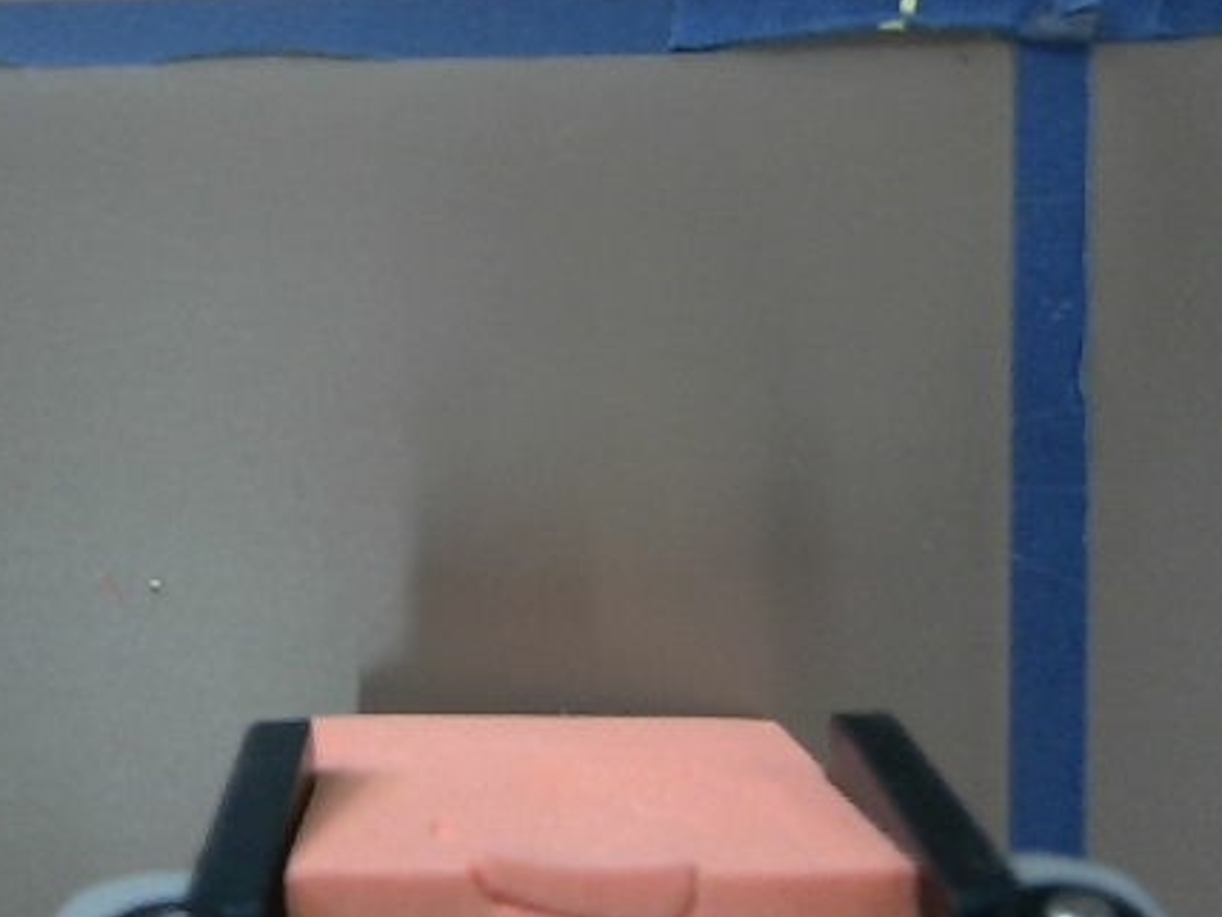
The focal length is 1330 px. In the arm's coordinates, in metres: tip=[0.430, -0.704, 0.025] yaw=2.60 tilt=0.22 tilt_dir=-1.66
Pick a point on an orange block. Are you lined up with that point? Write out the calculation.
Orange block: pixel (475, 852)
Spot straight below the gripper: (570, 784)
Error right in the picture ≈ -0.007 m
Error up in the picture ≈ 0.004 m
Picture right, in the arm's axes = (cos(yaw), sin(yaw)) = (cos(2.60), sin(2.60)) = (-0.857, 0.516)
Picture up, in the arm's axes = (-sin(yaw), cos(yaw)) = (-0.516, -0.857)
Move = error right × picture right + error up × picture up = -0.007 × (-0.857, 0.516) + 0.004 × (-0.516, -0.857) = (0.004, -0.007) m
Target = tip + move = (0.430, -0.704) + (0.004, -0.007) = (0.434, -0.711) m
Length of the move = √(0.004² + (-0.007)²) = 0.008 m
Lined up (within 0.02 m)? 0.008 < 0.02, so yes
